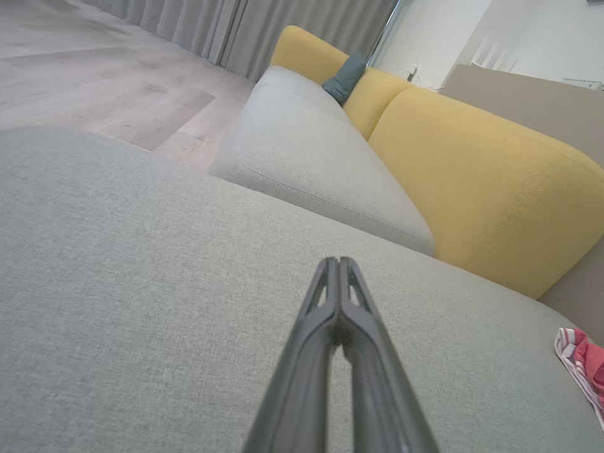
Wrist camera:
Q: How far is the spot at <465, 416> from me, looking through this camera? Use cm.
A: approx. 24.5 centimetres
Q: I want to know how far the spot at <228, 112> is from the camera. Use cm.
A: approx. 209.1 centimetres
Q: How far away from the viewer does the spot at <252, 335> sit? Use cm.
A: approx. 23.5 centimetres
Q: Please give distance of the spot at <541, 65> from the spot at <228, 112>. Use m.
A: approx. 1.800 metres
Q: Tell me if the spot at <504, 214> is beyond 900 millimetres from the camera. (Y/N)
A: N
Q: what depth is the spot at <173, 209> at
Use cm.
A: approx. 33.2 centimetres
